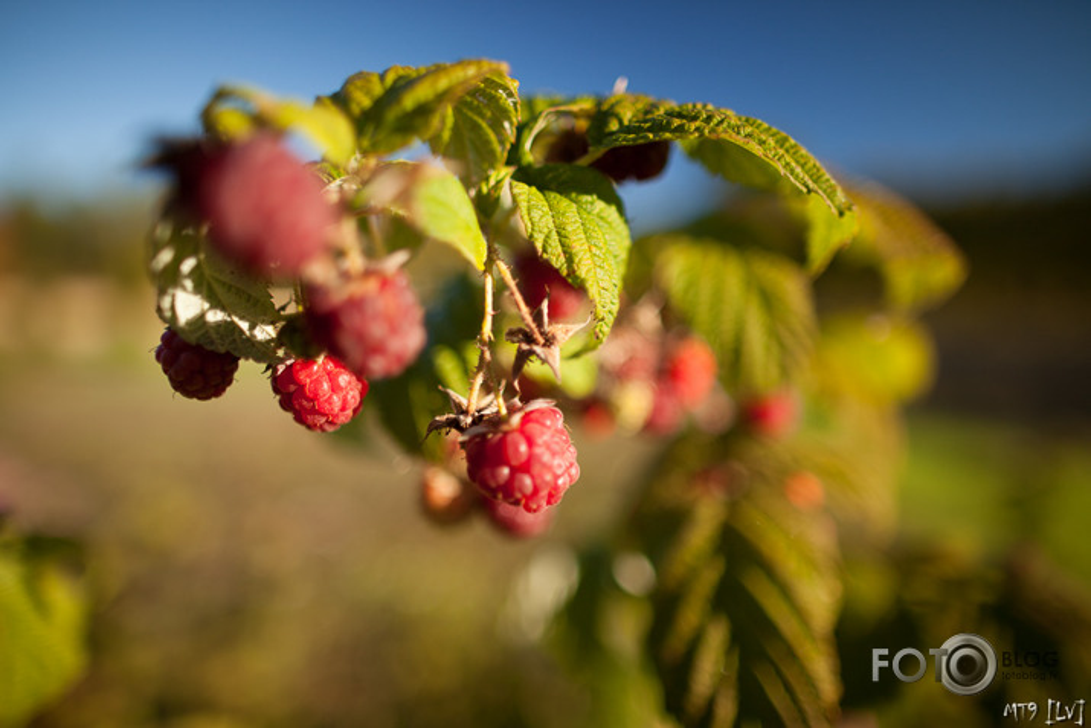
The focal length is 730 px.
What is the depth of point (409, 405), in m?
0.167
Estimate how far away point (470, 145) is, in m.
0.140
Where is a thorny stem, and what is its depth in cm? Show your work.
Pixel: (482, 341)
Edge pixels: (472, 412), (490, 246)
Span in pixels = √((490 − 472)² + (412 − 246)²) = 167 px
Actual span ≈ 2.9 cm
Depth = focal length × actual span / span in pixels = 730 × 2.9 / 167 = 12.7 cm
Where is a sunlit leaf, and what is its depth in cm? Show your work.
Pixel: (577, 231)
Edge pixels: (542, 167), (617, 313)
Span in pixels = √((617 − 542)² + (313 − 167)²) = 164 px
Actual span ≈ 3.0 cm
Depth = focal length × actual span / span in pixels = 730 × 3.0 / 164 = 13.4 cm
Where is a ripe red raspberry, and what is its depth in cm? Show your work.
Pixel: (254, 202)
Edge pixels: (174, 148), (322, 249)
Span in pixels = √((322 − 174)² + (249 − 148)²) = 179 px
Actual span ≈ 2.3 cm
Depth = focal length × actual span / span in pixels = 730 × 2.3 / 179 = 9.4 cm
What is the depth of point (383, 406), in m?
0.171
